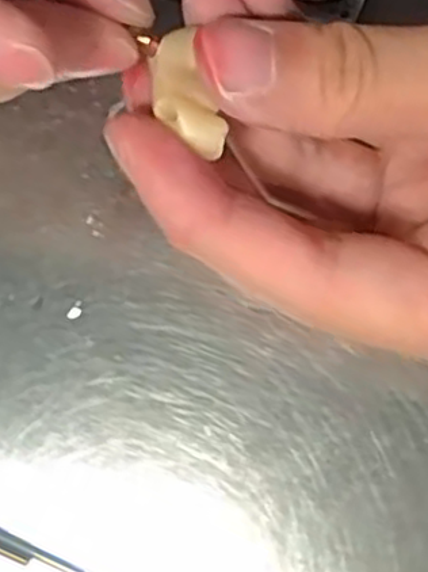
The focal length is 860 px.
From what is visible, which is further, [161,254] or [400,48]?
[161,254]

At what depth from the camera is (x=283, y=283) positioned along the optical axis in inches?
6.20

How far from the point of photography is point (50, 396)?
8.45 inches

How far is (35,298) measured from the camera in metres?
0.219

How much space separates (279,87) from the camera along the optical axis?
154 millimetres

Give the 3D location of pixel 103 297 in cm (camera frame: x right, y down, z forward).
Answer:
(-2.7, 0.2, 21.8)

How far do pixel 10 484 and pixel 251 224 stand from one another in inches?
3.76

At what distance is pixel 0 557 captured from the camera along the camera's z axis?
20.9cm

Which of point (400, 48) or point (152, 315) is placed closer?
point (400, 48)

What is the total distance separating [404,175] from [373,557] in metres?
0.086

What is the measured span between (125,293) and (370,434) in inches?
2.68

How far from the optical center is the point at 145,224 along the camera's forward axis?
219 millimetres

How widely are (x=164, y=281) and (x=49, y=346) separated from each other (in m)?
0.031

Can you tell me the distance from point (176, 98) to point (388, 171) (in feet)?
0.192

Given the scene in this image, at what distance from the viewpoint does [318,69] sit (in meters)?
0.154

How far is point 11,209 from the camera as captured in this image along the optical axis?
224mm

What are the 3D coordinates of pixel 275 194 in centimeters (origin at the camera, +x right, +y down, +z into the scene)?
(1.4, -2.0, 18.9)

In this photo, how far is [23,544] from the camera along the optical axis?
20.9cm

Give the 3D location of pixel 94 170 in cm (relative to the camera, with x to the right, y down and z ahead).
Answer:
(-3.1, -3.0, 22.2)

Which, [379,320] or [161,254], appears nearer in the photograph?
[379,320]
